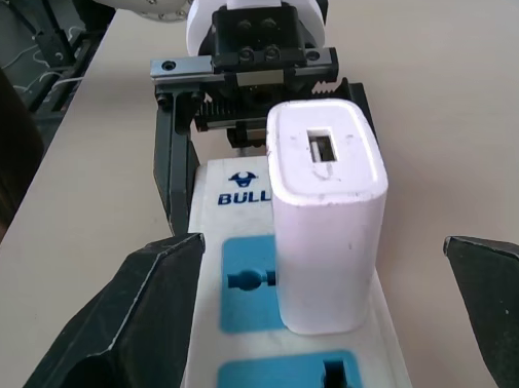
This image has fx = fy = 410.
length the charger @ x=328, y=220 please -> About 6 centimeters
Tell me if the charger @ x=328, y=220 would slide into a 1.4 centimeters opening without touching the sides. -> No
